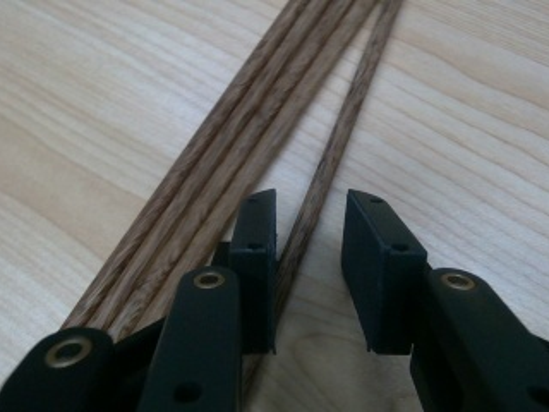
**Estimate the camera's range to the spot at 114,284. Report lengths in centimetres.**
roughly 10.8cm

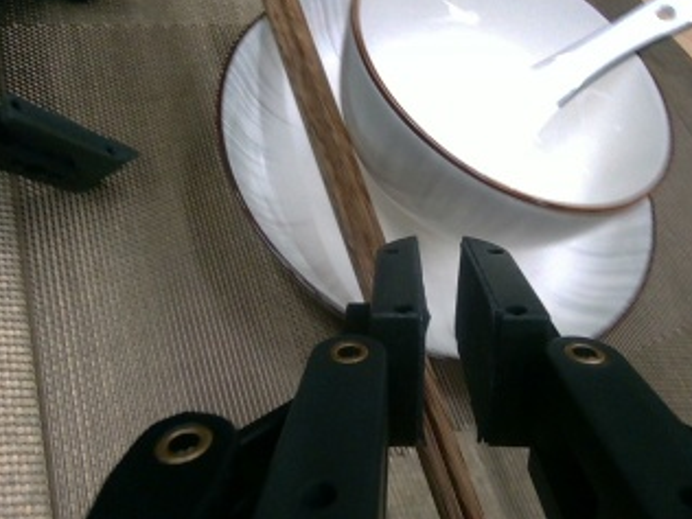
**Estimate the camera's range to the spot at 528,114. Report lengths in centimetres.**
roughly 17.2cm

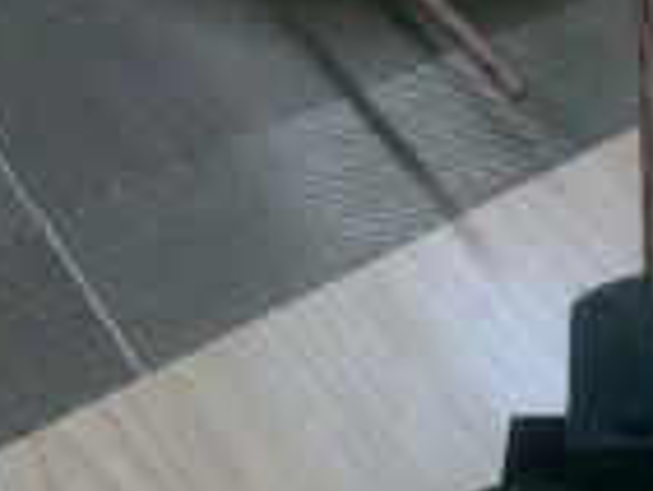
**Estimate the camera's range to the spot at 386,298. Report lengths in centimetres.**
roughly 24.4cm

